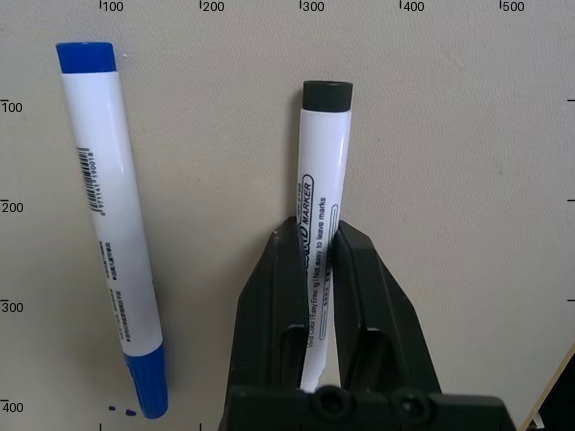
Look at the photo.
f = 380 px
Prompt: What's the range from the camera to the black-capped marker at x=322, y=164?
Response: ~12.1 centimetres

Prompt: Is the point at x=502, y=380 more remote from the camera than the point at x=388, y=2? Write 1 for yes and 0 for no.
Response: 1

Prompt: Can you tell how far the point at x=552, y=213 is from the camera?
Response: ~15.5 centimetres

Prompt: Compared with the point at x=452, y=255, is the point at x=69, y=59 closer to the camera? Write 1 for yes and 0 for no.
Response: 1

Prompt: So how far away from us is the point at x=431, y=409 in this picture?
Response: ~6.3 centimetres

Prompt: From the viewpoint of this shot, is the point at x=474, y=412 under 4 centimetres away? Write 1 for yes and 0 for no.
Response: 0

